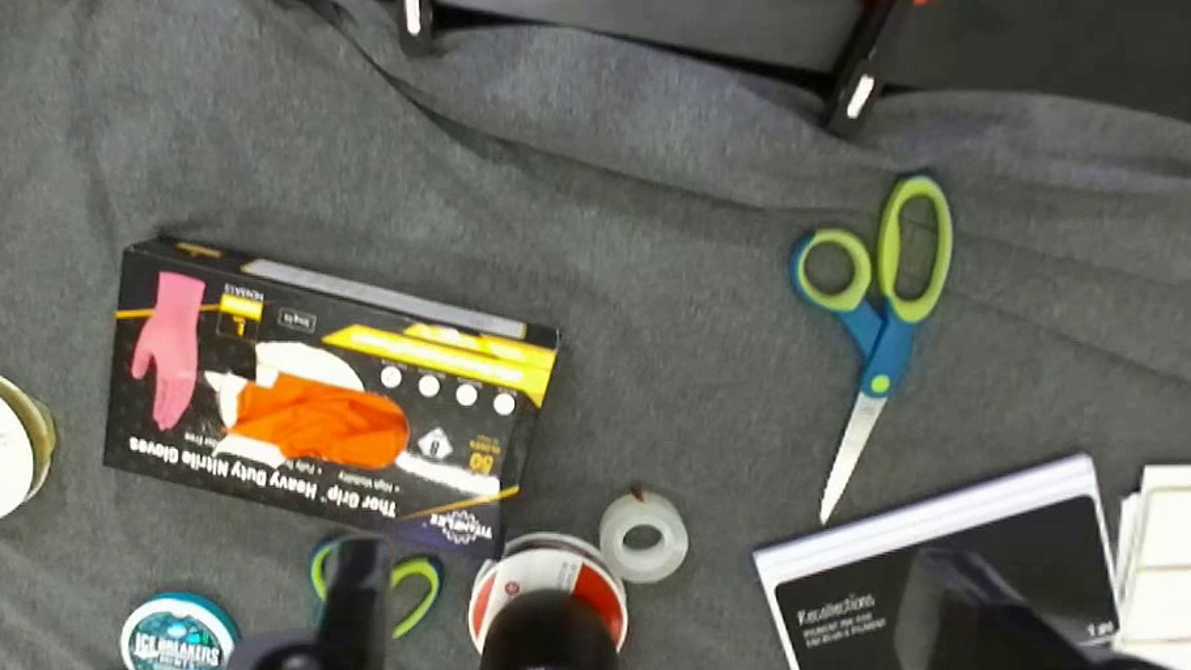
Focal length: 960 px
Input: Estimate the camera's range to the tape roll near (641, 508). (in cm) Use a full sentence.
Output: The tape roll near (641, 508) appears at a camera distance of 59.3 centimeters.
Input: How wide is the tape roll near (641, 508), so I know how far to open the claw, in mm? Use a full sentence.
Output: The tape roll near (641, 508) has a width of 52 millimeters.
